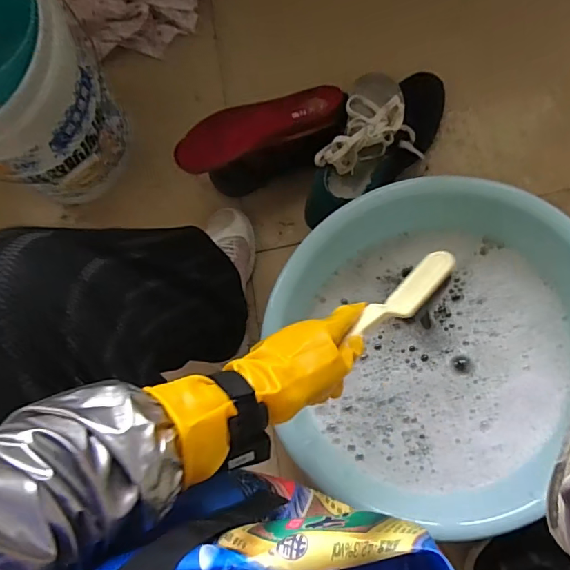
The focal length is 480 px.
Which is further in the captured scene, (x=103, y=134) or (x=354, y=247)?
(x=103, y=134)

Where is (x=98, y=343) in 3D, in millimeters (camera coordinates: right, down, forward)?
(-148, 49, 383)

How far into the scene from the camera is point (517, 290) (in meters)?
0.649

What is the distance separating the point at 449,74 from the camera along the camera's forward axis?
30.35 inches

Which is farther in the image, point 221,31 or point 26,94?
point 221,31

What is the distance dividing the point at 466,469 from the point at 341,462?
0.561 ft

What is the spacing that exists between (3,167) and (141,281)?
0.399 metres

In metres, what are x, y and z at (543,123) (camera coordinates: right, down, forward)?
(0.388, -0.233, 0.756)

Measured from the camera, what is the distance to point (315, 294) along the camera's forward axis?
0.700 m

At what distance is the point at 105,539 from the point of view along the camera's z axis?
0.275 m

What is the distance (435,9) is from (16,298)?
738 mm

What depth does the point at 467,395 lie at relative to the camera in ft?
2.084

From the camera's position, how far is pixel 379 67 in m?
0.821

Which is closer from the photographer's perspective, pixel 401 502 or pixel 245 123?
pixel 401 502

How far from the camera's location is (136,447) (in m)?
0.295

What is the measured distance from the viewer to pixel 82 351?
0.365m

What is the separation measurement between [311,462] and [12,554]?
1.594 feet

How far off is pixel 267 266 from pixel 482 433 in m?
0.413

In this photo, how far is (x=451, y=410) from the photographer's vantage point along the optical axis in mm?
634

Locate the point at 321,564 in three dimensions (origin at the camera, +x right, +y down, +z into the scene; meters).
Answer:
(0.023, 0.173, 0.271)

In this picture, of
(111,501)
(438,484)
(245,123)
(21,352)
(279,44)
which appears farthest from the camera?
(279,44)

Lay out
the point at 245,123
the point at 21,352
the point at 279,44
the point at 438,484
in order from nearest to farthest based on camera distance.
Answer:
the point at 21,352
the point at 438,484
the point at 245,123
the point at 279,44

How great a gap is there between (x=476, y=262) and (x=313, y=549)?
506 mm
